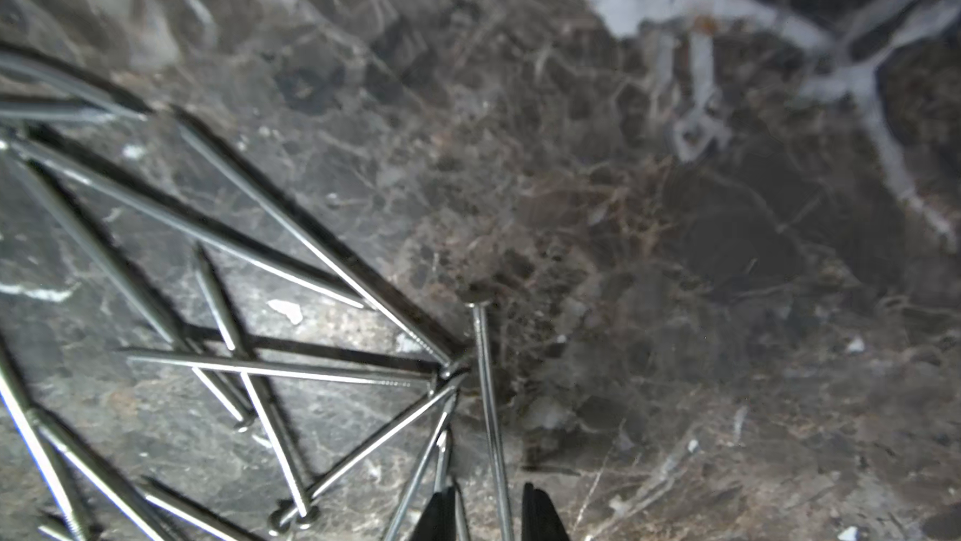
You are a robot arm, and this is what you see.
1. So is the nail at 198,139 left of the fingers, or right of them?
left
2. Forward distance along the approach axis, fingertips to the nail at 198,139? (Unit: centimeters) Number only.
1.2
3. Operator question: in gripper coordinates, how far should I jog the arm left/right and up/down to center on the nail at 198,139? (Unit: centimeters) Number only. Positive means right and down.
-5.5, -8.2
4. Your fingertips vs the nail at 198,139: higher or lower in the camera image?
lower
